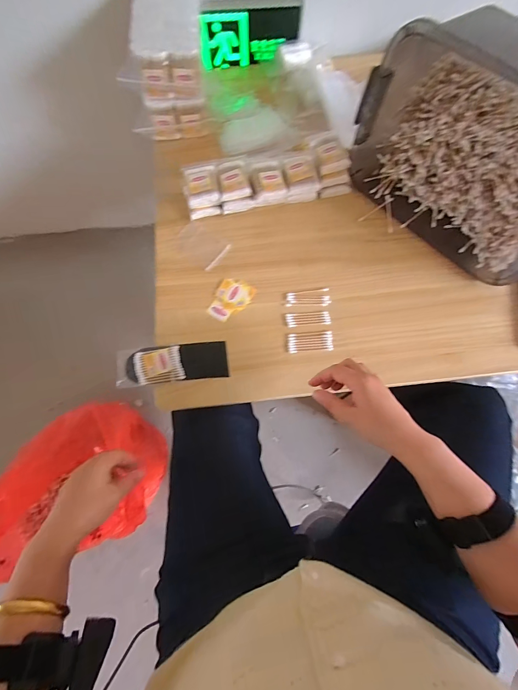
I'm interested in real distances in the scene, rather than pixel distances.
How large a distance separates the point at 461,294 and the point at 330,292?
0.730ft

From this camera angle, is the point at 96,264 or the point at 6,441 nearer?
the point at 6,441

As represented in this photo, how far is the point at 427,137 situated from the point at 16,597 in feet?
2.698

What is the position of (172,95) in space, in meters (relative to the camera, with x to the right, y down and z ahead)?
(-0.165, -0.474, 0.607)

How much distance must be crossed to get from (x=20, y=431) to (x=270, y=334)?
1164 millimetres

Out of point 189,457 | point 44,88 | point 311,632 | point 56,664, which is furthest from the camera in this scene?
point 44,88

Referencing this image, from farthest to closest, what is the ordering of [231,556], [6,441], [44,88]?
[44,88], [6,441], [231,556]

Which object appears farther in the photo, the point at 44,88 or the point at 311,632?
the point at 44,88

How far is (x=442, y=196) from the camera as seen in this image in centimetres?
58.1

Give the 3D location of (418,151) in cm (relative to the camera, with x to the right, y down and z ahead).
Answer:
(28.2, -34.2, 56.7)

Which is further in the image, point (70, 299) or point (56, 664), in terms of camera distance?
point (70, 299)

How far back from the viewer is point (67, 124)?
1451 mm

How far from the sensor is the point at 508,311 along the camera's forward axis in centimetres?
54.8

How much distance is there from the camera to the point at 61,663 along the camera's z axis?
0.292 metres

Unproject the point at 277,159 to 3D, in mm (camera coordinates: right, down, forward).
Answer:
(36, -351, 607)

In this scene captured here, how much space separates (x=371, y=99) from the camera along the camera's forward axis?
52.0 centimetres

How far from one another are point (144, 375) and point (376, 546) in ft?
1.430

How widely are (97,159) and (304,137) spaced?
1390mm

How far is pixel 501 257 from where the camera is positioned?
55.1 cm

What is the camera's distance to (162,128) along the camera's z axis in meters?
0.648

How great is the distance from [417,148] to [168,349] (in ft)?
1.834

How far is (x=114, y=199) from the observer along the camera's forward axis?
172.2cm

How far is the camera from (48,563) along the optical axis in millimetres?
314
